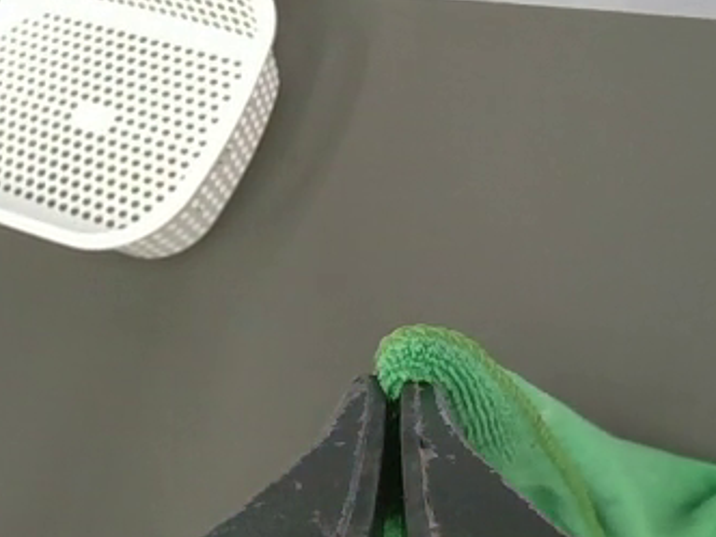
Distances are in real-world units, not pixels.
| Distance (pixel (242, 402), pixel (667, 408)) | 28.4 centimeters |
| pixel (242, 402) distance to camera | 59.2 centimeters |
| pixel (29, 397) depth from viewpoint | 63.8 centimeters |
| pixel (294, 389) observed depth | 58.6 centimeters |
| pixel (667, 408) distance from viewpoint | 51.7 centimeters |
